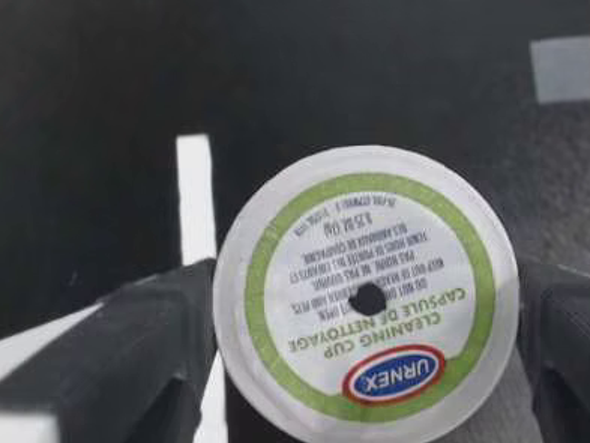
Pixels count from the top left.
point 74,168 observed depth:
10.7 inches
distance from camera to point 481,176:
10.3 inches
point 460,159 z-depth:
10.4 inches
